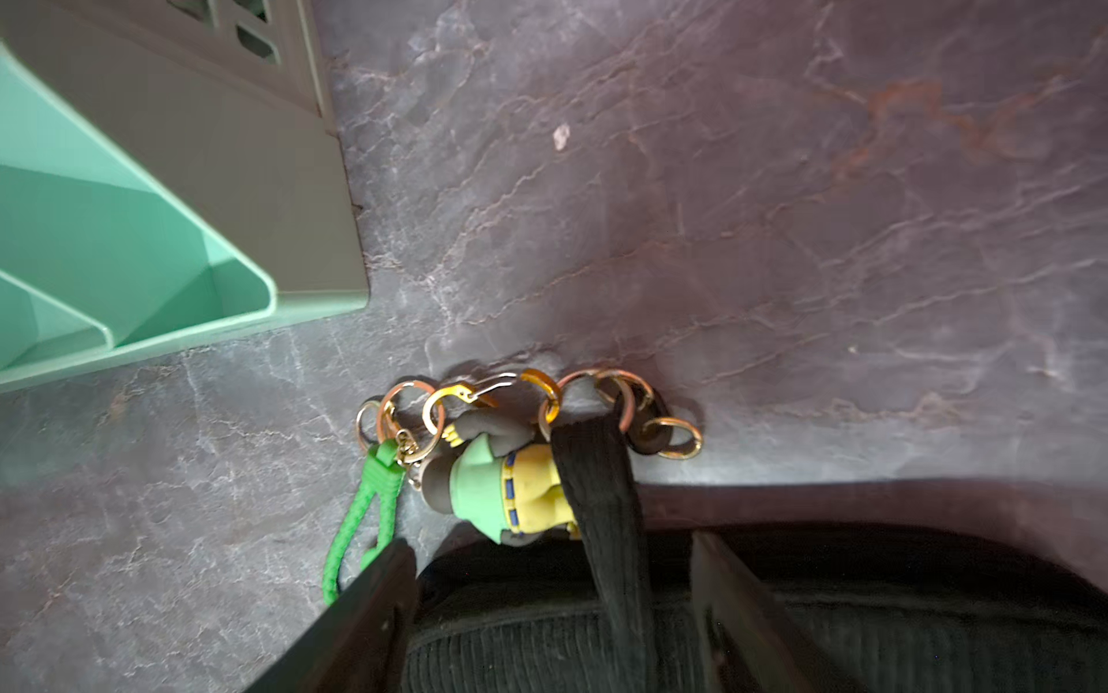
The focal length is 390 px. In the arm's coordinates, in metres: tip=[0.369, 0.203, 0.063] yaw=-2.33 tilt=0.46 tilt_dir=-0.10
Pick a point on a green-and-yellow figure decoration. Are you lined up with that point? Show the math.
Green-and-yellow figure decoration: pixel (509, 485)
Going straight down, the gripper lands at: (569, 517)
Offset right in the picture ≈ -0.023 m
Offset up in the picture ≈ 0.001 m
Picture right, in the arm's axes = (cos(yaw), sin(yaw)) = (cos(-2.33), sin(-2.33)) = (-0.688, -0.725)
Picture up, in the arm's axes = (-sin(yaw), cos(yaw)) = (0.725, -0.688)
Move = offset right × picture right + offset up × picture up = -0.023 × (-0.688, -0.725) + 0.001 × (0.725, -0.688) = (0.017, 0.016) m
Target = tip + move = (0.369, 0.203) + (0.017, 0.016) = (0.386, 0.219) m
Length of the move = √(0.017² + 0.016²) = 0.023 m
Lined up (within 0.02 m)? 0.023 ≥ 0.02, so no
